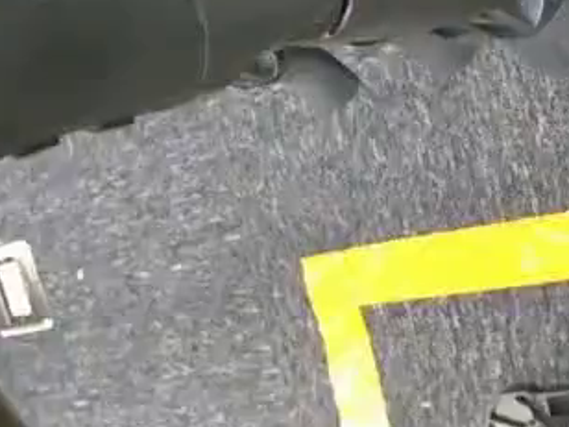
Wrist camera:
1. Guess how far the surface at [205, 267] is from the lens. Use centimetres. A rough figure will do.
87
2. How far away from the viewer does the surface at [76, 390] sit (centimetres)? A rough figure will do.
103
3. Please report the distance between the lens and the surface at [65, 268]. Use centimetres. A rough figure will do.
100
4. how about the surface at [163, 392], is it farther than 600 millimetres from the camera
yes
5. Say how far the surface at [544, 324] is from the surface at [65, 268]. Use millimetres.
591
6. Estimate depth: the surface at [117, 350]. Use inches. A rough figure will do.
38
